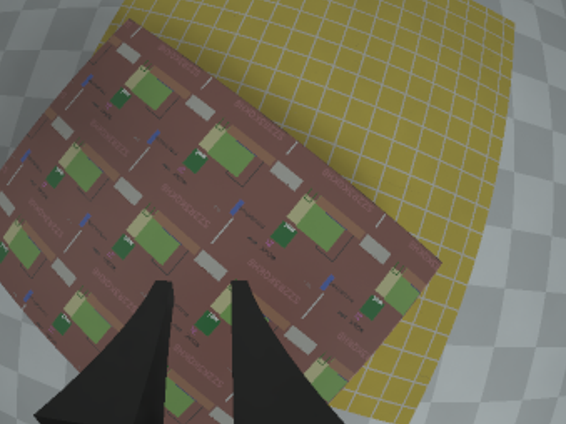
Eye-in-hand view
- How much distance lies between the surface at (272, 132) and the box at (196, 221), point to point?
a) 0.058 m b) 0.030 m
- a) 0.058 m
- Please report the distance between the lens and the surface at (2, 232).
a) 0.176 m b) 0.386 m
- a) 0.176 m
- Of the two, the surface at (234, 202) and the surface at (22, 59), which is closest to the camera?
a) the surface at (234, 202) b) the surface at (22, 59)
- a) the surface at (234, 202)
